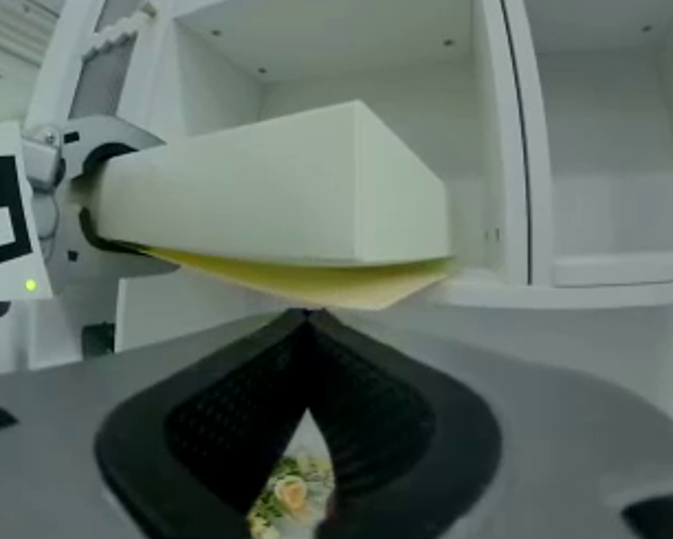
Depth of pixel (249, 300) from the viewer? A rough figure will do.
About 61 centimeters from the camera.
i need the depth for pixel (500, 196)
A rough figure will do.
It's roughly 26 centimeters from the lens.
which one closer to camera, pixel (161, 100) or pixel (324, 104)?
Pixel (161, 100) is nearer.
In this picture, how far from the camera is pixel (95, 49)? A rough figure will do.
About 39 centimeters.
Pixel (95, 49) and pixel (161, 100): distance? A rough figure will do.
Roughly 23 centimeters in a straight line.
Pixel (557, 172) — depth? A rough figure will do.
Around 41 centimeters.
